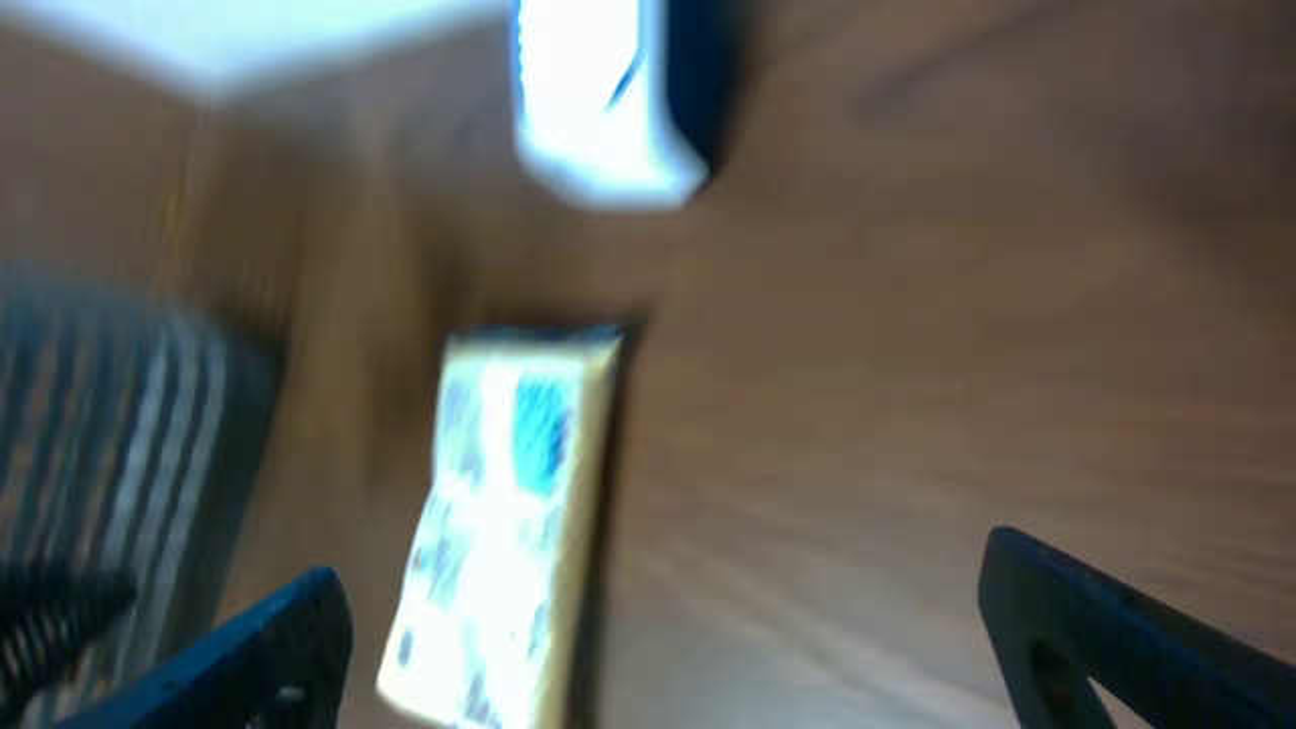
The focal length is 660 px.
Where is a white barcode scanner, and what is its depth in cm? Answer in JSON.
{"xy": [622, 61], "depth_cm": 28.7}
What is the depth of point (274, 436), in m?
0.587
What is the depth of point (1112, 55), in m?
0.236
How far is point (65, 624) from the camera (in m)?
0.298
